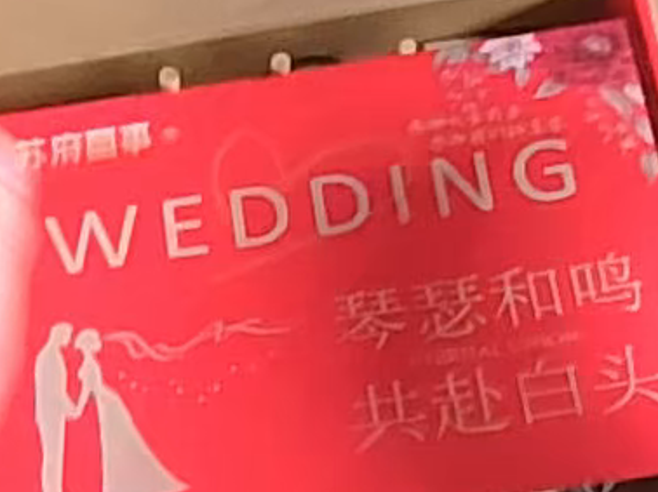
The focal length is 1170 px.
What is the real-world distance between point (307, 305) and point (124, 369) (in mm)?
79

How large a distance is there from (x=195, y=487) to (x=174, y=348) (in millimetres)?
57

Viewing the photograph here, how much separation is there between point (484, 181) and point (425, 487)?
133 mm

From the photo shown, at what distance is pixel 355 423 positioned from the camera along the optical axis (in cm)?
46.6

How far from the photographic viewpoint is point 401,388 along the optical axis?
0.47 metres

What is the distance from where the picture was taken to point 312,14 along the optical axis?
1.733ft

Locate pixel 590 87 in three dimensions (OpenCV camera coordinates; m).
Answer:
(0.114, -0.069, 0.512)

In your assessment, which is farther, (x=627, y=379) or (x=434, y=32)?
(x=434, y=32)

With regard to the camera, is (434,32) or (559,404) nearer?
(559,404)

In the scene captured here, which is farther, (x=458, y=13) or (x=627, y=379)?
(x=458, y=13)

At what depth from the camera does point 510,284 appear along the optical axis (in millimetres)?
488

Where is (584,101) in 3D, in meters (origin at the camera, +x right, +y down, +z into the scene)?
(0.111, -0.062, 0.510)

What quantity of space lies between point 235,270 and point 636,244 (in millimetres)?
169

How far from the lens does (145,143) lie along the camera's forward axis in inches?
20.24

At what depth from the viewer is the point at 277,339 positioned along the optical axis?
1.567 ft

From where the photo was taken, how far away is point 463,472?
46.4 cm

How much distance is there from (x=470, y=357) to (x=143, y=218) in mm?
150

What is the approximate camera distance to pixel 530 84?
0.51 meters

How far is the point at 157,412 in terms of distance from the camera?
469 mm

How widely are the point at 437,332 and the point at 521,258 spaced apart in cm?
4.9

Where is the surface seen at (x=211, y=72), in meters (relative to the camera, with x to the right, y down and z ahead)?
(-0.052, -0.077, 0.529)
